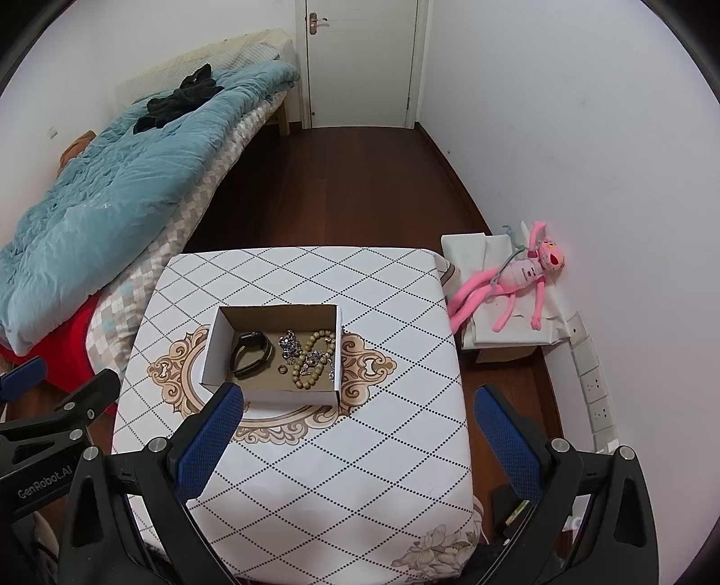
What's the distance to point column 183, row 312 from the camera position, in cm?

Around 43.1 centimeters.

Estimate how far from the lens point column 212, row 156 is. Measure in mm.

I'd say 701 millimeters.

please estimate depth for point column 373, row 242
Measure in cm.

I'd say 116.9 centimeters.

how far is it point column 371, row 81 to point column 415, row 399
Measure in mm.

Roughly 2191 millimeters.

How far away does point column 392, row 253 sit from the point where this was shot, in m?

Around 0.515 meters.

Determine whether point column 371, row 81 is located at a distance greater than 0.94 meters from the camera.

Yes

